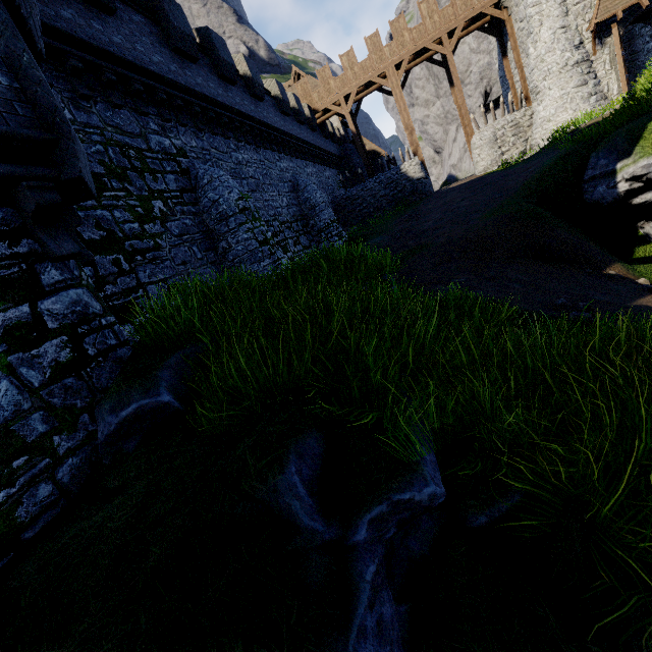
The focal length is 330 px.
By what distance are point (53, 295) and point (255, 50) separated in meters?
102

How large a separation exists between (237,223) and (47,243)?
812 centimetres

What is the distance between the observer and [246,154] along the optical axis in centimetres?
1584

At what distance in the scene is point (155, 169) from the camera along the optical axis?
10.0 m

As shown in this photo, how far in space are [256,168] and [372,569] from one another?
1753 cm

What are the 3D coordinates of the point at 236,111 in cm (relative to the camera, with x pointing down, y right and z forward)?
(-998, -415, 1516)

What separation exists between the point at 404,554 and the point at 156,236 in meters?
9.62

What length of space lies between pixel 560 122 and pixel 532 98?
4.08 metres

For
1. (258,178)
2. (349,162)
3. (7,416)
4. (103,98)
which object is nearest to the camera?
(7,416)

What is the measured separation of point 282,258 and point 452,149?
55191 millimetres

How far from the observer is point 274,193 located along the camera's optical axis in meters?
17.5

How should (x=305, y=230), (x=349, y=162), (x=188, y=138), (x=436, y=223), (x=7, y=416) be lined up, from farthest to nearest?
(x=349, y=162) → (x=305, y=230) → (x=436, y=223) → (x=188, y=138) → (x=7, y=416)

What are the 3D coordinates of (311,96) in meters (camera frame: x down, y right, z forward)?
(-18.51, -1.19, 26.27)

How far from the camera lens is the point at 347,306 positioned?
4.16 meters

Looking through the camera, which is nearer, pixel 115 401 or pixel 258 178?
pixel 115 401

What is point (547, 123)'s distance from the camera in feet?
67.5

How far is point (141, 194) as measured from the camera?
9.22 meters

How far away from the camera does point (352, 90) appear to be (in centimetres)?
2538

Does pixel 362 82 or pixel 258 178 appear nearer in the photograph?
pixel 258 178

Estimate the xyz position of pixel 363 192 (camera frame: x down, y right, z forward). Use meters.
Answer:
(-11.15, 3.09, 27.12)

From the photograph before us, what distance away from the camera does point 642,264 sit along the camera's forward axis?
34.7 ft

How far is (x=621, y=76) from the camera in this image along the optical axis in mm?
18109

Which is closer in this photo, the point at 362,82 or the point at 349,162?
the point at 362,82
